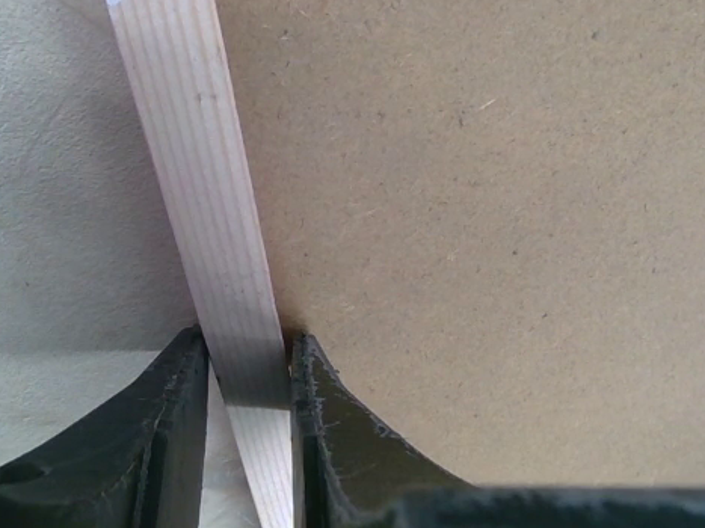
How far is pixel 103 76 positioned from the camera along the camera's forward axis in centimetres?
10.6

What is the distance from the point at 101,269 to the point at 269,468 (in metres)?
0.069

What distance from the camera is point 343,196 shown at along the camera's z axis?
0.131 m

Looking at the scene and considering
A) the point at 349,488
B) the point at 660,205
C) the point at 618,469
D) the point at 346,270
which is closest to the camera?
the point at 349,488

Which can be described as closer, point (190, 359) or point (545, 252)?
point (190, 359)

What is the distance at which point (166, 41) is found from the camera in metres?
0.096

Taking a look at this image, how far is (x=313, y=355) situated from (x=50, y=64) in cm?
7.0

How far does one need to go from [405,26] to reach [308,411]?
0.222 feet

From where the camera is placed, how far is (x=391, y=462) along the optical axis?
0.262ft

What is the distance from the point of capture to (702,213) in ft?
0.576

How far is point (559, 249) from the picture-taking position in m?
0.163

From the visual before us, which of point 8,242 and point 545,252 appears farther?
point 545,252

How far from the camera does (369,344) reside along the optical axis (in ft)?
0.521

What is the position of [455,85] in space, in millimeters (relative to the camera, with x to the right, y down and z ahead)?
(19, -34, 125)

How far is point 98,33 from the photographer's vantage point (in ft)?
0.335

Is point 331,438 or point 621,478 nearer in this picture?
point 331,438

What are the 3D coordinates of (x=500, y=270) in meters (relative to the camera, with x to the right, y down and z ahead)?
(0.035, 0.001, 0.160)

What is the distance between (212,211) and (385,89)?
3.9cm

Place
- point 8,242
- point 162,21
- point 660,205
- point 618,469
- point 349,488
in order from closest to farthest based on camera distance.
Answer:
point 349,488, point 162,21, point 8,242, point 660,205, point 618,469

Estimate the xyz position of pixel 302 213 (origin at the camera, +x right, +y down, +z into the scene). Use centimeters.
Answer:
(-1.0, -1.0, 12.9)

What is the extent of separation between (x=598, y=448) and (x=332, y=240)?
0.477 ft

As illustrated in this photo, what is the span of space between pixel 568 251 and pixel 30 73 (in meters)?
0.126

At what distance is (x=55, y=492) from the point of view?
0.201ft
